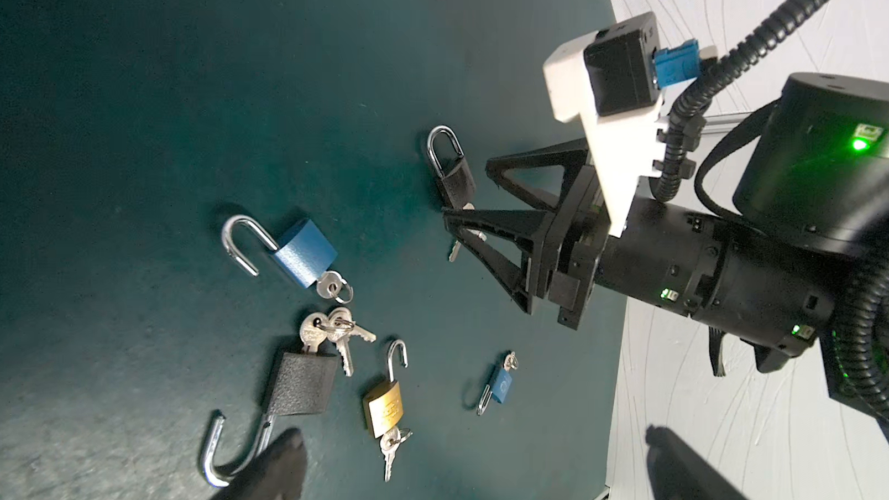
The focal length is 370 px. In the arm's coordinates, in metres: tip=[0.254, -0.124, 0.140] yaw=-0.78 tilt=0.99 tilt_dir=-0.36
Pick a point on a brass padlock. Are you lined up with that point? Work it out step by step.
Brass padlock: at (383, 410)
Where the gripper would land if lowered vertically: (231, 339)
Gap right in the picture ≈ 0.078 m
Gap up in the picture ≈ -0.065 m
Picture right, in the arm's axes = (cos(yaw), sin(yaw)) = (cos(-0.78), sin(-0.78)) = (0.711, -0.703)
Picture up, in the arm's axes = (-sin(yaw), cos(yaw)) = (0.703, 0.711)
Move = gap right × picture right + gap up × picture up = 0.078 × (0.711, -0.703) + (-0.065) × (0.703, 0.711) = (0.010, -0.101) m
Target = tip + move = (0.254, -0.124) + (0.010, -0.101) = (0.264, -0.225) m
Distance to move = √(0.010² + (-0.101)²) = 0.101 m
Lined up (within 0.02 m)? 0.101 ≥ 0.02, so no
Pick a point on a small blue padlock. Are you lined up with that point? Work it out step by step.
Small blue padlock: at (502, 384)
Where the gripper would land if lowered vertically: (231, 339)
Gap right in the picture ≈ 0.219 m
Gap up in the picture ≈ -0.105 m
Picture right, in the arm's axes = (cos(yaw), sin(yaw)) = (cos(-0.78), sin(-0.78)) = (0.711, -0.703)
Picture up, in the arm's axes = (-sin(yaw), cos(yaw)) = (0.703, 0.711)
Move = gap right × picture right + gap up × picture up = 0.219 × (0.711, -0.703) + (-0.105) × (0.703, 0.711) = (0.082, -0.229) m
Target = tip + move = (0.254, -0.124) + (0.082, -0.229) = (0.336, -0.353) m
Distance to move = √(0.082² + (-0.229)²) = 0.243 m
Lined up (within 0.02 m)? 0.243 ≥ 0.02, so no
